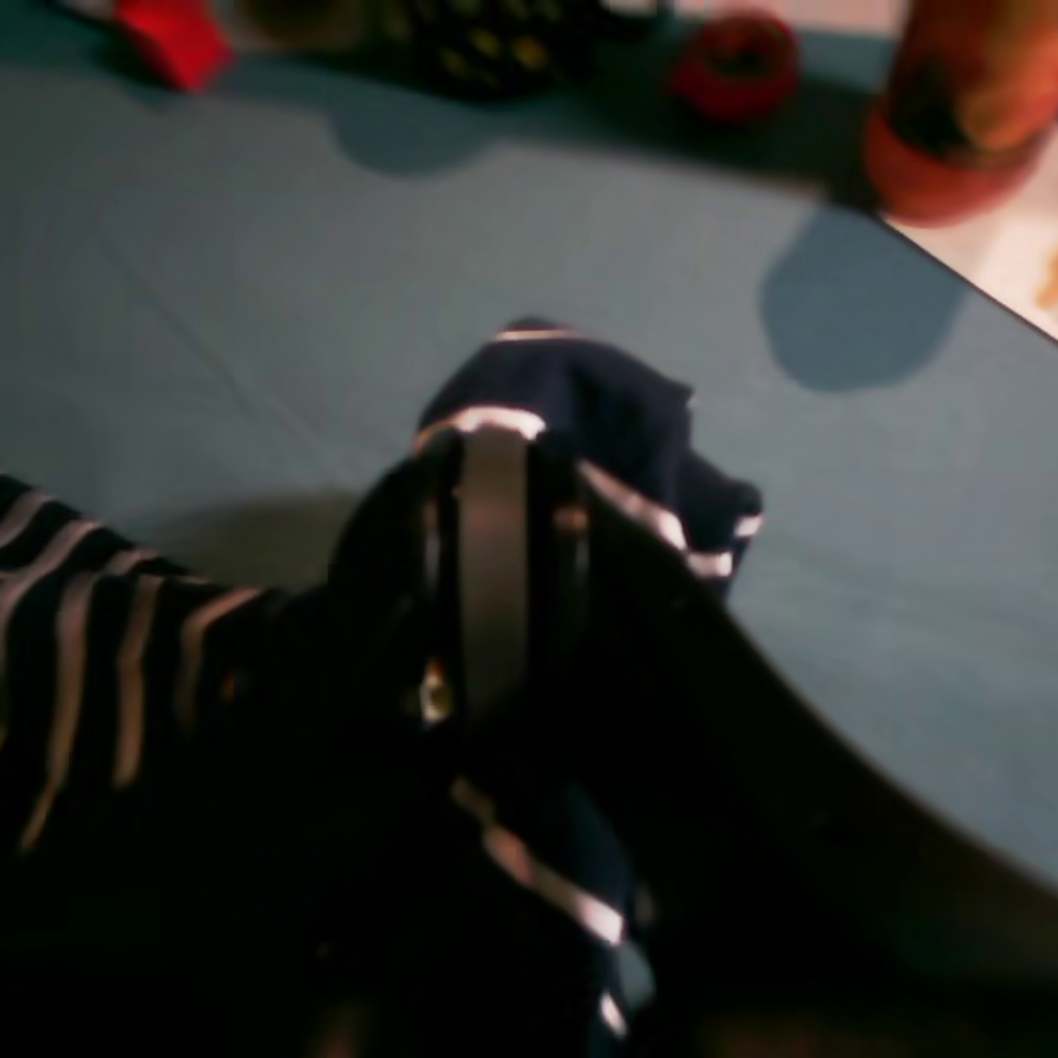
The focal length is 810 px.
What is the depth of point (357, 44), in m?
0.376
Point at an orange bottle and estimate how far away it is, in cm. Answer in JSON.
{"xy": [995, 56], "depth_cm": 23.6}
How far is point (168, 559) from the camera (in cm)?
28.9
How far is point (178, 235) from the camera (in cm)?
34.7
